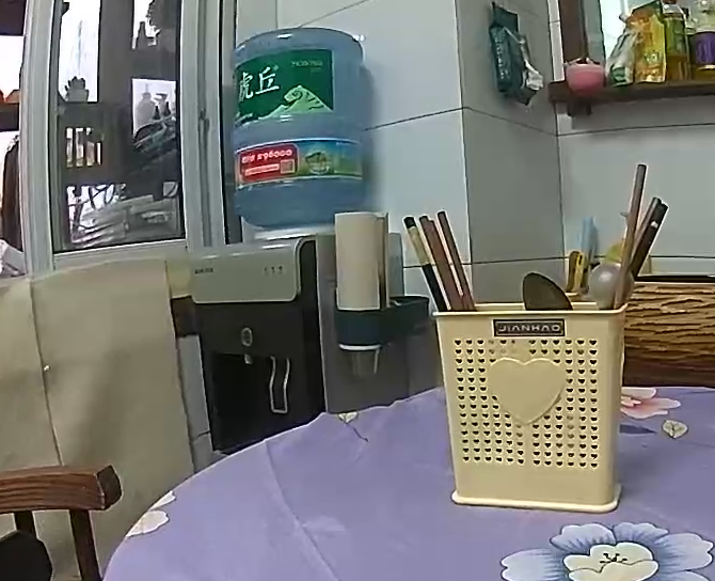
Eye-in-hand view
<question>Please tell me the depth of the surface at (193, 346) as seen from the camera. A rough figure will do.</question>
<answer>Close to 1.33 meters.</answer>
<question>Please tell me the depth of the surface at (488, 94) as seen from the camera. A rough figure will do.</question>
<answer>Roughly 1.28 meters.</answer>
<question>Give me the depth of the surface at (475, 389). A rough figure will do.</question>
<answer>Approximately 0.49 meters.</answer>
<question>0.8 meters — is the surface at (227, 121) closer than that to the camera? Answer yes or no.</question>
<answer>No</answer>
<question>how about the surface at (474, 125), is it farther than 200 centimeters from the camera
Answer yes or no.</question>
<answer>No</answer>
